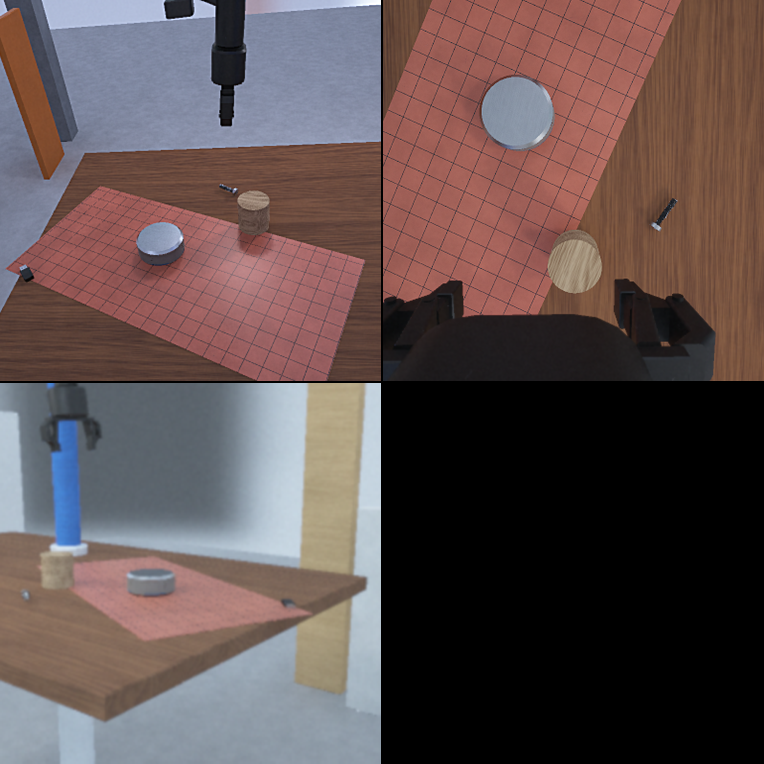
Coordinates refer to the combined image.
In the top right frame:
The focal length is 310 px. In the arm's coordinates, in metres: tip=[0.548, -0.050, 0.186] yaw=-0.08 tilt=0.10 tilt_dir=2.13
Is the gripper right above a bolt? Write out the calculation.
Bolt: at (664, 214)
Spot straight below the gripper: (562, 220)
Offset right in the picture: about 0.123 m
Offset up in the picture: about 0.008 m
Picture right, in the arm's axes = (cos(yaw), sin(yaw)) = (cos(-0.08), sin(-0.08)) = (0.997, -0.080)
Picture up, in the arm's axes = (-sin(yaw), cos(yaw)) = (0.080, 0.997)
Move = offset right * picture right + offset up * picture up = 0.123 * (0.997, -0.080) + 0.008 * (0.080, 0.997) = (0.123, -0.002) m
Target = tip + move = (0.548, -0.050) + (0.123, -0.002) = (0.671, -0.052) m
Length of the move = sqrt(0.123^2 + (-0.002)^2) = 0.123 m
Lined up (within 0.02 m)? 0.123 >= 0.02, so no
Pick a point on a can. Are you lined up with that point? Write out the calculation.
Can: at (517, 113)
Spot straight below the gripper: (562, 220)
Offset right in the picture: about -0.049 m
Offset up in the picture: about 0.126 m
Picture right, in the arm's axes = (cos(yaw), sin(yaw)) = (cos(-0.08), sin(-0.08)) = (0.997, -0.080)
Picture up, in the arm's axes = (-sin(yaw), cos(yaw)) = (0.080, 0.997)
Move = offset right * picture right + offset up * picture up = -0.049 * (0.997, -0.080) + 0.126 * (0.080, 0.997) = (-0.039, 0.130) m
Target = tip + move = (0.548, -0.050) + (-0.039, 0.130) = (0.509, 0.080) m
Length of the move = sqrt((-0.039)^2 + 0.130^2) = 0.136 m
Lined up (within 0.02 m)? 0.136 >= 0.02, so no
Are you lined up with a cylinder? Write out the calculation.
Cylinder: at (574, 261)
Spot straight below the gripper: (562, 220)
Offset right in the picture: about 0.016 m
Offset up in the picture: about -0.036 m
Picture right, in the arm's axes = (cos(yaw), sin(yaw)) = (cos(-0.08), sin(-0.08)) = (0.997, -0.080)
Picture up, in the arm's axes = (-sin(yaw), cos(yaw)) = (0.080, 0.997)
Move = offset right * picture right + offset up * picture up = 0.016 * (0.997, -0.080) + (-0.036) * (0.080, 0.997) = (0.013, -0.037) m
Target = tip + move = (0.548, -0.050) + (0.013, -0.037) = (0.561, -0.087) m
Length of the move = sqrt(0.013^2 + (-0.037)^2) = 0.039 m
Lined up (within 0.02 m)? 0.039 >= 0.02, so no
